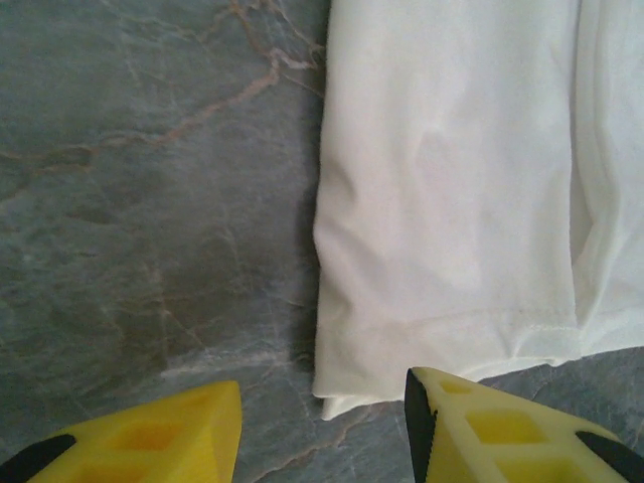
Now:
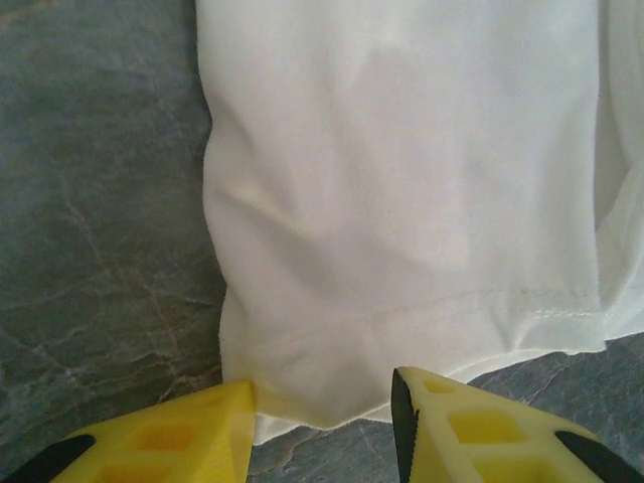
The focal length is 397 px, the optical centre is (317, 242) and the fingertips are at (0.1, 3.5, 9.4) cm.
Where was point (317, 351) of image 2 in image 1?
[375, 346]
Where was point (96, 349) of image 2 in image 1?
[227, 334]
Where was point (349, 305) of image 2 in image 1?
[398, 313]
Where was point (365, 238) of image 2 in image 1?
[413, 264]
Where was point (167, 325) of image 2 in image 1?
[273, 320]
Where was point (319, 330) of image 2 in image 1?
[378, 330]
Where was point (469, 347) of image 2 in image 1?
[480, 353]
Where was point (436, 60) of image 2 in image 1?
[462, 140]
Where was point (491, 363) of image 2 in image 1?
[494, 368]
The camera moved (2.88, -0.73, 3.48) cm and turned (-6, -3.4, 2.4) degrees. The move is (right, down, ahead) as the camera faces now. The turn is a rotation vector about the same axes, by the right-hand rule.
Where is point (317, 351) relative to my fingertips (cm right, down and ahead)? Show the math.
Match in image 1: (375, 346)
Lens distortion: small
Without the rotation = (375, 346) rotated by (6, 3.4, -2.4) degrees = (401, 301)
Shift in x = 401 - 317 = 84 px
Pixels from centre = 401 - 317 = 84 px
Depth = (focal length * move right - pixels from centre * move ahead) / shift = (397 * 2.88 - 84 * 3.48) / 84 = (1143.36 - 292.32) / 84 = 851.04 / 84 = 10.1 cm
Right of the camera = (x - centre x) * depth / focal length = (317 - 317) * 10.1 / 397 = 0.0 cm
Down from the camera = (y - centre y) * depth / focal length = (351 - 242) * 10.1 / 397 = 2.8 cm
Offset = (right, down, depth) - fingertips = (0.0, 2.8, 10.1) - (0.1, 3.5, 9.4) = (-0.1, -0.7, 0.7) cm
Would the fingertips close on that exact spot? maybe
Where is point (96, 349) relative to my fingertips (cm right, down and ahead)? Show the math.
Match in image 1: (227, 334)
Lens distortion: small
Without the rotation = (227, 334) rotated by (6, 3.4, -2.4) degrees = (256, 293)
Shift in x = 256 - 96 = 160 px
Pixels from centre = 256 - 317 = -61 px
Depth = (focal length * move right - pixels from centre * move ahead) / shift = (397 * 2.88 - (-61) * 3.48) / 160 = (1143.36 - (-212.28)) / 160 = 1355.64 / 160 = 8.5 cm
Right of the camera = (x - centre x) * depth / focal length = (96 - 317) * 8.5 / 397 = -4.7 cm
Down from the camera = (y - centre y) * depth / focal length = (349 - 242) * 8.5 / 397 = 2.3 cm
Offset = (right, down, depth) - fingertips = (-4.7, 2.3, 8.5) - (0.1, 3.5, 9.4) = (-4.8, -1.2, -0.9) cm
Would the fingertips close on that exact spot? maybe
